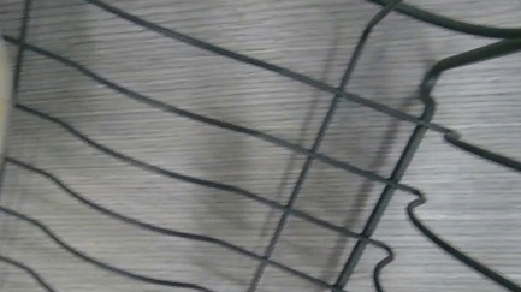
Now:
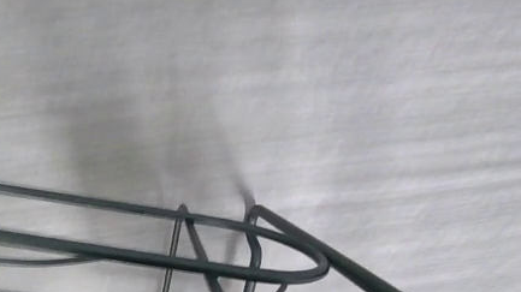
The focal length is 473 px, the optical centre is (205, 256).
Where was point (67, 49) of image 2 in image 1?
out of view
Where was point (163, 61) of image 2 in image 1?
out of view
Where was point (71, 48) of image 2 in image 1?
out of view
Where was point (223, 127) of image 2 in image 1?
out of view
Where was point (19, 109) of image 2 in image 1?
out of view
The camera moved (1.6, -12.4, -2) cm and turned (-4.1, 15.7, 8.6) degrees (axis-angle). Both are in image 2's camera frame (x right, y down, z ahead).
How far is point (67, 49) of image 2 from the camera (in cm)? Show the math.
Match in image 1: out of view, so can't triangulate
Depth by eye ~ 18.0 cm
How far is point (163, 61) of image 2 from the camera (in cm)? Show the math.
Match in image 1: out of view, so can't triangulate
Depth by eye ~ 18.6 cm
